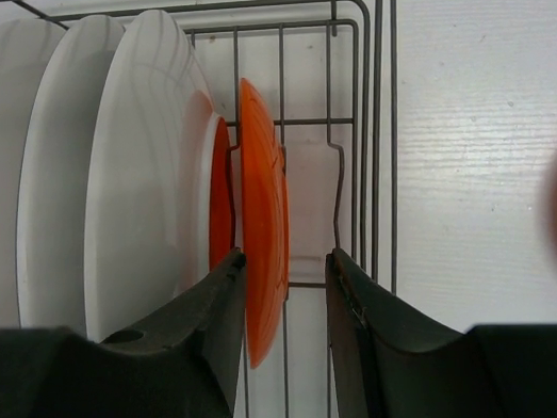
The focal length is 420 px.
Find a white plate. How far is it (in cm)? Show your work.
Pixel: (51, 218)
Edge pixels: (22, 166), (87, 174)
Size in pixels = √((87 − 22)² + (174 − 166)²) = 65 px
Physical size ≈ 1.7 cm
Depth = focal length × physical size ÷ size in pixels = 420 × 1.7 ÷ 65 = 11.0 cm
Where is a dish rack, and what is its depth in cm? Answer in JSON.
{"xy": [361, 221], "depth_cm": 28.4}
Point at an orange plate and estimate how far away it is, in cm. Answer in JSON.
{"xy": [264, 182], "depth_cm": 17.1}
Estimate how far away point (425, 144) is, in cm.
27.2
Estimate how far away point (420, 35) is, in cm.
26.5
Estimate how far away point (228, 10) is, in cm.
28.4
